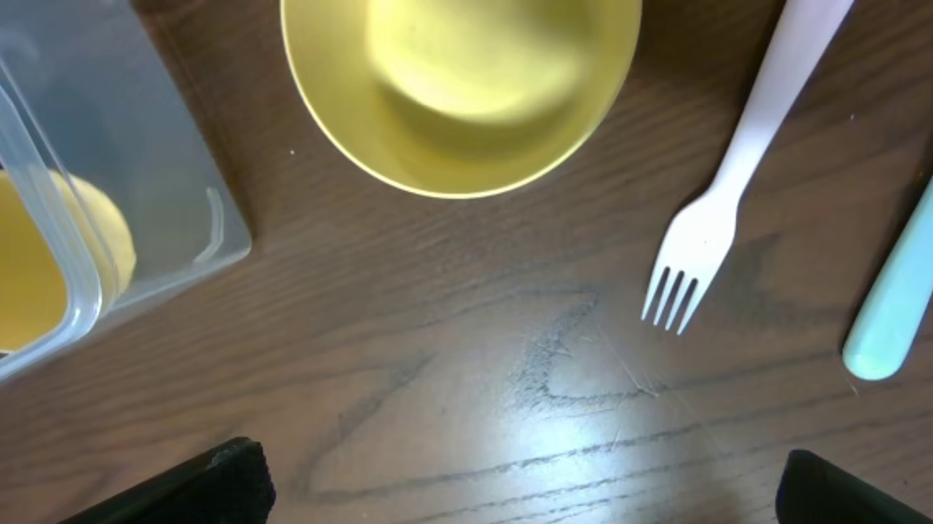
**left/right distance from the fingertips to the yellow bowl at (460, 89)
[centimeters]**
About 2.4 cm left, I think.

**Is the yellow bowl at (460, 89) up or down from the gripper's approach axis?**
In gripper coordinates, the vertical direction toward the yellow bowl at (460, 89) is up.

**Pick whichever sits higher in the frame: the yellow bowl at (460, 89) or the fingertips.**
The yellow bowl at (460, 89) is higher in the frame.

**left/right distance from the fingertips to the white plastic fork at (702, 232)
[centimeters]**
About 7.4 cm right, I think.

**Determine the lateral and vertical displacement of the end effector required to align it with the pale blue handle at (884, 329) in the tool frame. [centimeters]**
It's 14.6 cm right and 2.9 cm down in the gripper's frame.

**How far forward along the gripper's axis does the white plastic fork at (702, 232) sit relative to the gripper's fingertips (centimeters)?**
Around 13.4 cm to go.

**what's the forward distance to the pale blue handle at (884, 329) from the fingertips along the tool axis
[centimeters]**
11.5 cm more.

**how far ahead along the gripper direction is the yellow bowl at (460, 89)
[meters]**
Still 0.161 m.

